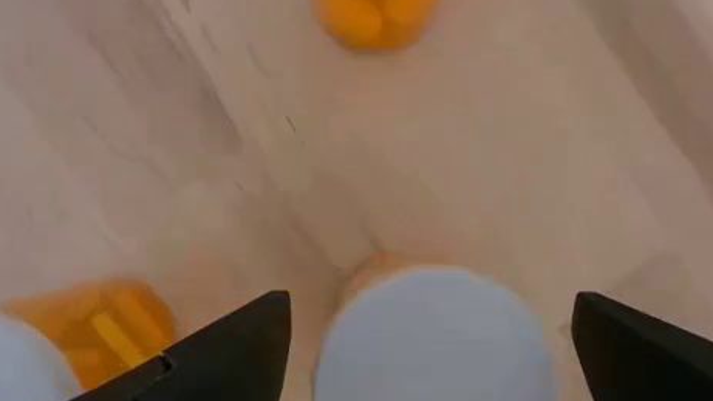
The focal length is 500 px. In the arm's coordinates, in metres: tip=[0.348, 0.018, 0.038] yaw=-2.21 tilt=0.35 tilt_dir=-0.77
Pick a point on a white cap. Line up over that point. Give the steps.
White cap: pixel (433, 375)
Spot straight below the gripper: (436, 309)
Offset right in the picture ≈ -0.003 m
Offset up in the picture ≈ -0.008 m
Picture right, in the arm's axes = (cos(yaw), sin(yaw)) = (cos(-2.21), sin(-2.21)) = (-0.597, -0.803)
Picture up, in the arm's axes = (-sin(yaw), cos(yaw)) = (0.803, -0.597)
Move = offset right · picture right + offset up · picture up = -0.003 · (-0.597, -0.803) + (-0.008) · (0.803, -0.597) = (-0.005, 0.007) m
New position = tip + move = (0.348, 0.018) + (-0.005, 0.007) = (0.343, 0.025) m
Distance to move = √((-0.005)² + 0.007²) = 0.009 m
Lined up before the move (within 0.02 m)? 0.009 < 0.02, so yes
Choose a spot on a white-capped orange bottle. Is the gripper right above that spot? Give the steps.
White-capped orange bottle: pixel (379, 20)
Spot straight below the gripper: (436, 309)
Offset right in the picture ≈ -0.012 m
Offset up in the picture ≈ 0.076 m
Picture right, in the arm's axes = (cos(yaw), sin(yaw)) = (cos(-2.21), sin(-2.21)) = (-0.597, -0.803)
Picture up, in the arm's axes = (-sin(yaw), cos(yaw)) = (0.803, -0.597)
Move = offset right · picture right + offset up · picture up = -0.012 · (-0.597, -0.803) + 0.076 · (0.803, -0.597) = (0.068, -0.036) m
New position = tip + move = (0.348, 0.018) + (0.068, -0.036) = (0.416, -0.018) m
Distance to move = √(0.068² + (-0.036)²) = 0.077 m
Lined up (within 0.02 m)? 0.077 ≥ 0.02, so no
